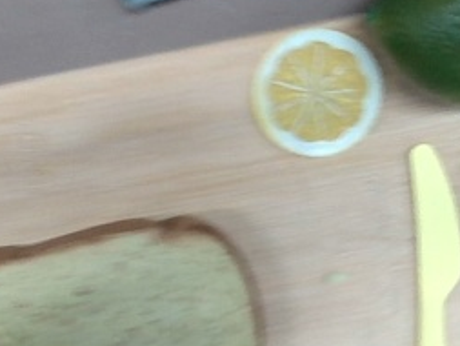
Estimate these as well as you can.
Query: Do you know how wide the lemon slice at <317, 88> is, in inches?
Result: around 2.3 in
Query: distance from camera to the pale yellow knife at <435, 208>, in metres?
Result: around 0.341 m
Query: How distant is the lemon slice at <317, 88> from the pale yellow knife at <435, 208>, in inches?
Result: around 3.3 in
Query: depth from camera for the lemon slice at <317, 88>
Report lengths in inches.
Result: around 12.7 in
